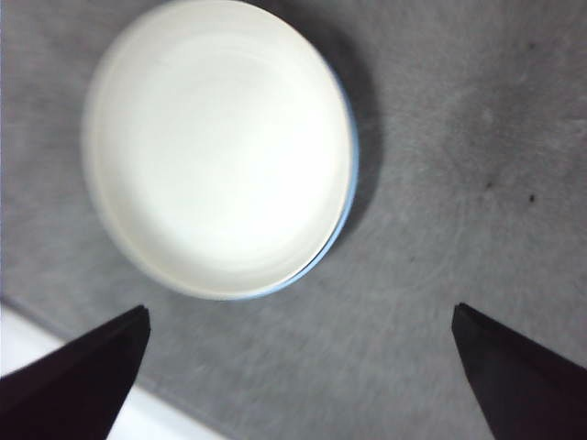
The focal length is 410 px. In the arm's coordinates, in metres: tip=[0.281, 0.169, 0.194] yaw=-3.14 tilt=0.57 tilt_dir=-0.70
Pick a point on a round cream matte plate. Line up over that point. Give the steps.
Round cream matte plate: pixel (221, 146)
Where the gripper would land: (411, 262)
Gap right in the picture ≈ -0.138 m
Gap up in the picture ≈ 0.080 m
Picture right, in the arm's axes = (cos(yaw), sin(yaw)) = (cos(-3.14), sin(-3.14)) = (-1.000, -0.002)
Picture up, in the arm's axes = (-sin(yaw), cos(yaw)) = (0.002, -1.000)
Move = gap right * picture right + gap up * picture up = -0.138 * (-1.000, -0.002) + 0.080 * (0.002, -1.000) = (0.138, -0.080) m
Target = tip + move = (0.281, 0.169) + (0.138, -0.080) = (0.419, 0.089) m
Distance to move = sqrt(0.138^2 + (-0.080)^2) = 0.160 m
Already lined up (within 0.02 m)? 0.160 >= 0.02, so no
